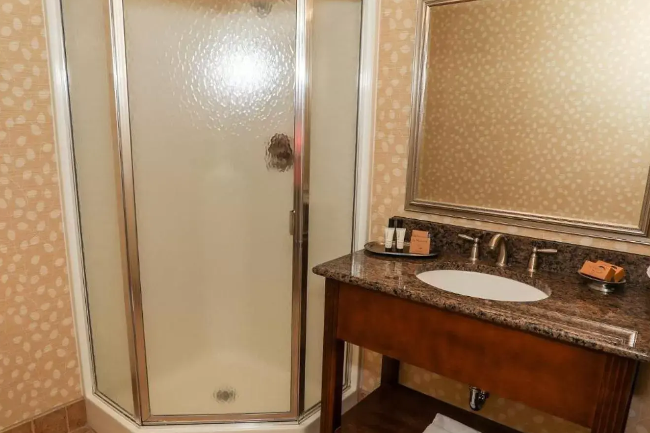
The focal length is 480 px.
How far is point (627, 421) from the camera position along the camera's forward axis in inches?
63.5

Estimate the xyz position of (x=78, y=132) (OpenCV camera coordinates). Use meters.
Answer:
(-1.00, -0.34, 1.90)

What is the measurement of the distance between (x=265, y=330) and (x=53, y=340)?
92 centimetres

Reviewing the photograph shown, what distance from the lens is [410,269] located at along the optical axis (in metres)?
1.69

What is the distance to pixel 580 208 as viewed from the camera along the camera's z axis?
165cm

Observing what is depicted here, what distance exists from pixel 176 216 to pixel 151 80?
1.88 feet

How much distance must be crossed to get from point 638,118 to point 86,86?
1881 mm

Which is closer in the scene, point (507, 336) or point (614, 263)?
point (507, 336)

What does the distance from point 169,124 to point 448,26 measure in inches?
43.6

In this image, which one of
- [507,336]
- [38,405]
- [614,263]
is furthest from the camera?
[38,405]

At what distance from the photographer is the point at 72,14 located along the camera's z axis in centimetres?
180

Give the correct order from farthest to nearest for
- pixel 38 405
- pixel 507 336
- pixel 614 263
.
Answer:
pixel 38 405 > pixel 614 263 > pixel 507 336

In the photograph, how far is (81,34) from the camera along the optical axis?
1.79m

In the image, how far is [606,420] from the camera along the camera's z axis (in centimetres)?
121

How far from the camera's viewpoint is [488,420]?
1.87 metres

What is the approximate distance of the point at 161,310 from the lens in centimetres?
201

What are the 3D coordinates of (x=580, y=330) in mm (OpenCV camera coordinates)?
(619, 281, 1228)

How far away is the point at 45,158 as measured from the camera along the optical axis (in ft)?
6.11

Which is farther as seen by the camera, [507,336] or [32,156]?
[32,156]

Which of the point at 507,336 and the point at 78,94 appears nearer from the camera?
the point at 507,336

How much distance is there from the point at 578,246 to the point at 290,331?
1.09m

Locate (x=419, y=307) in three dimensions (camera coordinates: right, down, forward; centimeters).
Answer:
(28, 28, 146)

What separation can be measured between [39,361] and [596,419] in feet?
6.61
